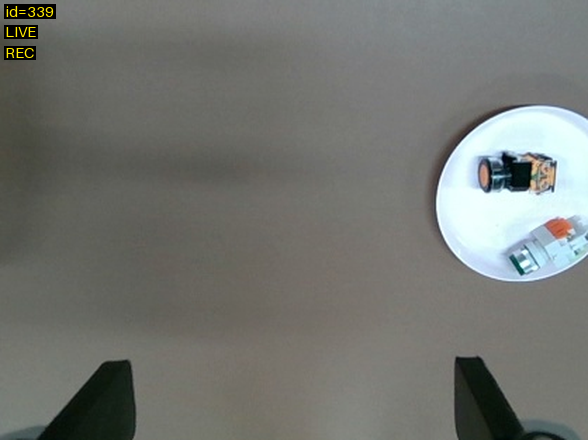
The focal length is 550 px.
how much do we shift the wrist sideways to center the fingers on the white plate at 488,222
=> 17.8 centimetres right
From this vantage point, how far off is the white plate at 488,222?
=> 55.9 centimetres
